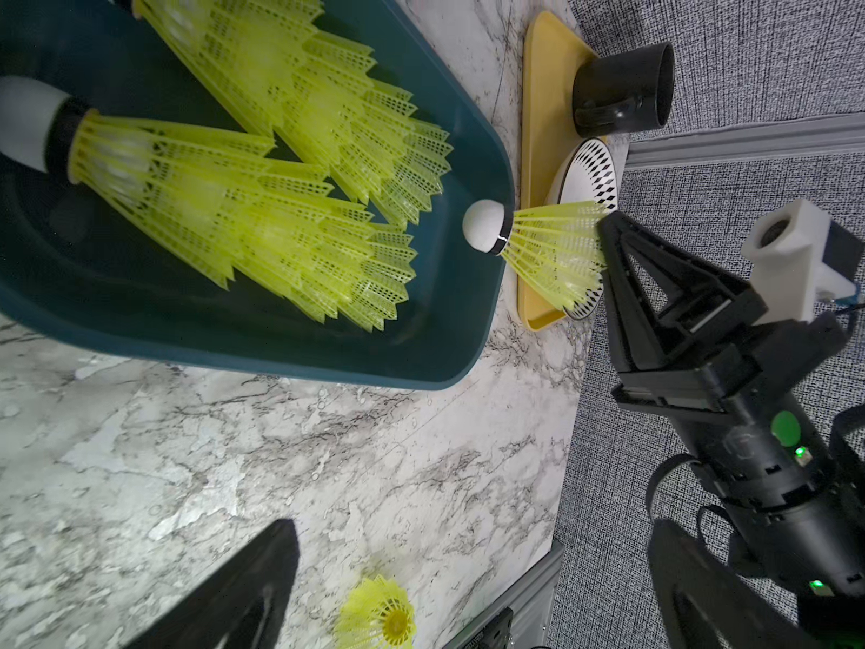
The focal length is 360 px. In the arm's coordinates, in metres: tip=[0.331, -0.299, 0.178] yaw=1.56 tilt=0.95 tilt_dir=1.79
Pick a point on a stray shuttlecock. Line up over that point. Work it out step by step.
Stray shuttlecock: at (241, 210)
Where the gripper would land: (213, 380)
Offset right in the picture ≈ 0.007 m
Offset up in the picture ≈ 0.079 m
Picture right, in the arm's axes = (cos(yaw), sin(yaw)) = (cos(1.56), sin(1.56)) = (0.011, 1.000)
Picture up, in the arm's axes = (-sin(yaw), cos(yaw)) = (-1.000, 0.011)
Move = offset right · picture right + offset up · picture up = 0.007 · (0.011, 1.000) + 0.079 · (-1.000, 0.011) = (-0.079, 0.008) m
New position = tip + move = (0.331, -0.299) + (-0.079, 0.008) = (0.252, -0.291) m
Length of the move = √((-0.079)² + 0.008²) = 0.079 m
Lined up already (within 0.02 m)? 0.079 ≥ 0.02, so no
